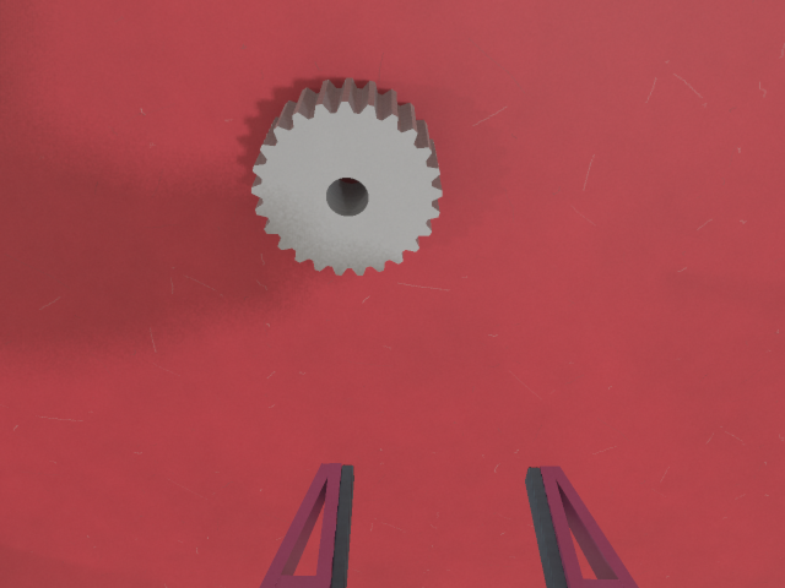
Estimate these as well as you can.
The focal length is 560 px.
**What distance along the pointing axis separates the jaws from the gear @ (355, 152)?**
approx. 7.7 cm

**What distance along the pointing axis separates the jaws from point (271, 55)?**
approx. 9.9 cm

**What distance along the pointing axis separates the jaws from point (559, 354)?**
approx. 9.8 cm

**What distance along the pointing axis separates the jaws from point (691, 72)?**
approx. 10.1 cm

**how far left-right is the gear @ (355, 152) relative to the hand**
left by 2.0 cm

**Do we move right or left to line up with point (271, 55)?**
left

